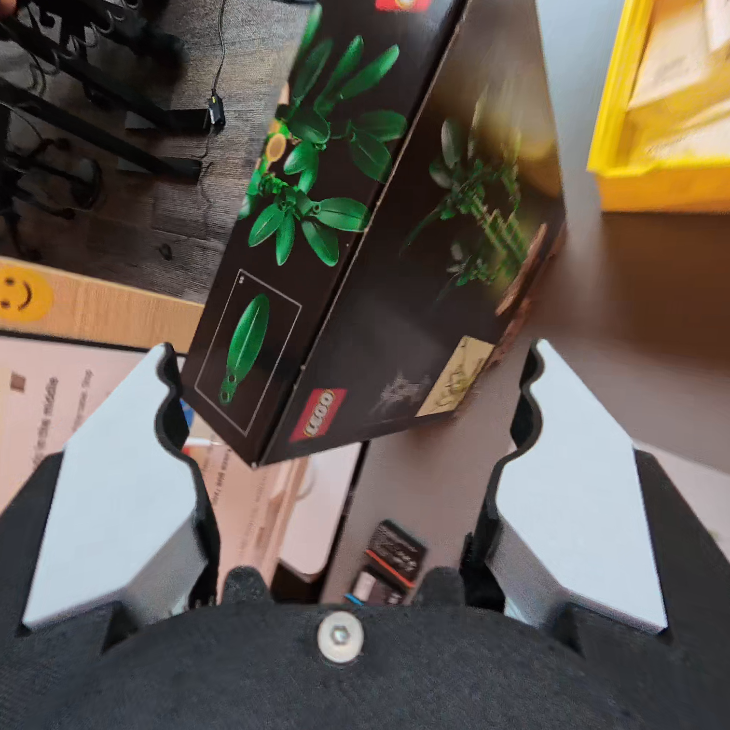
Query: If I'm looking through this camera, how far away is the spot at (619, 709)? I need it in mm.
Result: about 45 mm
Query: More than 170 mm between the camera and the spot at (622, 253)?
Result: yes
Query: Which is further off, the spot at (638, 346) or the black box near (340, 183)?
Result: the spot at (638, 346)
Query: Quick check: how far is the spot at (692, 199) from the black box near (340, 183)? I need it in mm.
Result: about 274 mm
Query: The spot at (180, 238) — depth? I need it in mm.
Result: about 1606 mm
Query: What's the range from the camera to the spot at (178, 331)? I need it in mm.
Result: about 221 mm
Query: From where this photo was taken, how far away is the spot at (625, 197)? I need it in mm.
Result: about 281 mm
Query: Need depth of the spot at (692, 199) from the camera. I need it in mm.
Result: about 272 mm
